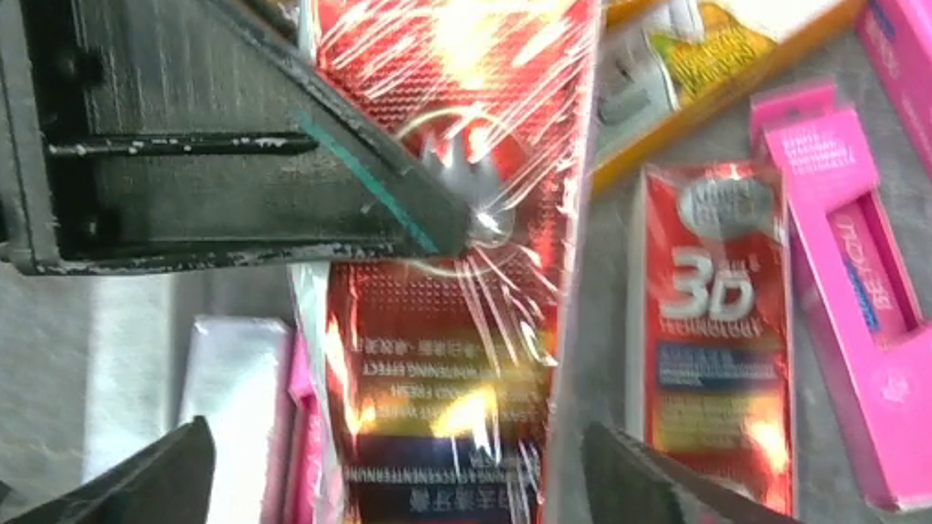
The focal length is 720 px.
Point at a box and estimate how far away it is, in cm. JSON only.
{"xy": [914, 436], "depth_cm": 26.3}
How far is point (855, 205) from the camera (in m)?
0.303
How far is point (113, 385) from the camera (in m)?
0.336
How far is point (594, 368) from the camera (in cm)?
32.7
